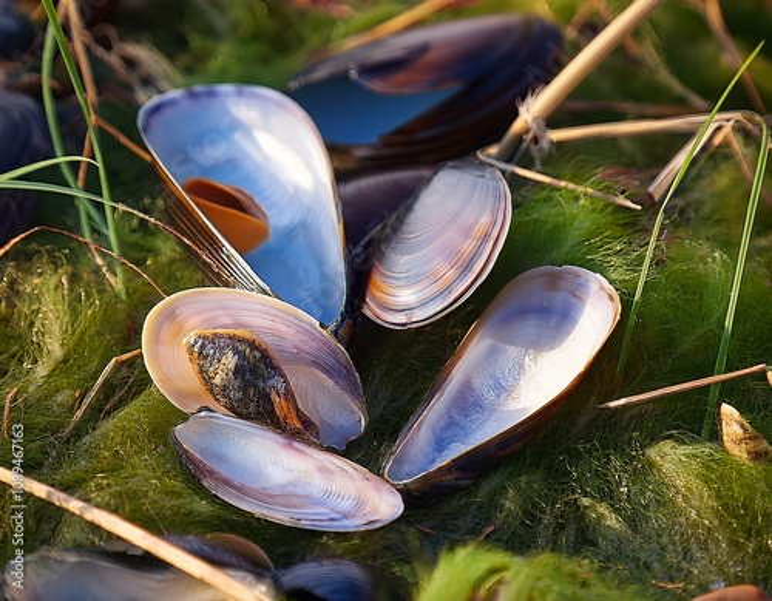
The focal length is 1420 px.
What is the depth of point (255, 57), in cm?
35.0
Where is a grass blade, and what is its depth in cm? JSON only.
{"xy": [663, 210], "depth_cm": 26.4}
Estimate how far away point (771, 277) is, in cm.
27.3
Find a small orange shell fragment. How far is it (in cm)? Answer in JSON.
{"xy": [230, 212], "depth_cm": 28.5}
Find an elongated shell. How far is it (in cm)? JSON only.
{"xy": [267, 175], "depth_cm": 29.9}
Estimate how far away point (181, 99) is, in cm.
30.3
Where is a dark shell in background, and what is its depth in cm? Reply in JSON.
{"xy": [426, 90], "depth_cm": 31.7}
